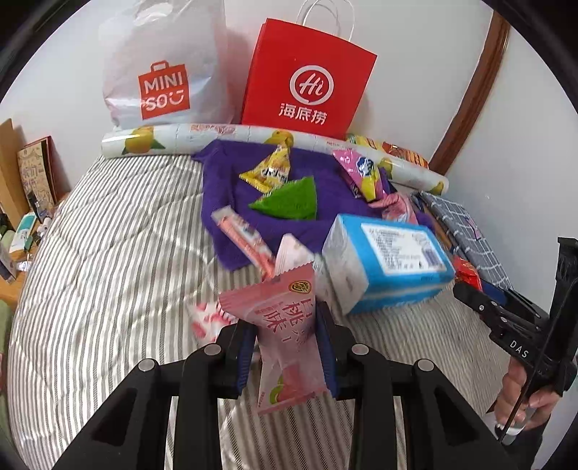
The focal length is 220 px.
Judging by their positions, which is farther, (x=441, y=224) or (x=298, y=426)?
(x=441, y=224)

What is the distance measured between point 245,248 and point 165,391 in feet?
0.437

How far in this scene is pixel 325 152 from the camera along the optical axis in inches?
15.38

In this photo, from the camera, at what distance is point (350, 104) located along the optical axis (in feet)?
1.222

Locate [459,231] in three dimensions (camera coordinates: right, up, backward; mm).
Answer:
(362, 40, -357)

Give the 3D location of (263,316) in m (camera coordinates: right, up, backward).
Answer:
(-0.010, -0.030, -0.097)

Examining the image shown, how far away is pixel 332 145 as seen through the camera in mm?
388

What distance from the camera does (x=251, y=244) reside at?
18.2cm

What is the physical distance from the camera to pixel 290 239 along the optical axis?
208 millimetres

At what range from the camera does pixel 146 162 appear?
30.4cm

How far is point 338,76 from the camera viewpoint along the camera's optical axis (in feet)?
1.049

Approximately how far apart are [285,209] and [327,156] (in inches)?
8.08

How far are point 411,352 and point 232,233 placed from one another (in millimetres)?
223

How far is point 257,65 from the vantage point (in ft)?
0.939

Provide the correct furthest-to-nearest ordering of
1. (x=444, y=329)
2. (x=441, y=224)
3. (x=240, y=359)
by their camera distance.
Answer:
(x=441, y=224)
(x=444, y=329)
(x=240, y=359)

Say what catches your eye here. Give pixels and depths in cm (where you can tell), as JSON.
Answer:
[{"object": "yellow packet", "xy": [271, 168], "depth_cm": 29.6}, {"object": "green triangular packet", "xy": [293, 201], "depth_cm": 25.1}, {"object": "purple towel", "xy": [231, 203]}, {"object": "white plastic bag", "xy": [163, 72]}, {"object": "striped bedcover", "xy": [108, 253], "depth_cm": 18.5}, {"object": "pink snack packet", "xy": [285, 325], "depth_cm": 9.8}]

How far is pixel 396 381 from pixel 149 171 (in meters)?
0.389

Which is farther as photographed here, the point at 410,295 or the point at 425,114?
the point at 425,114
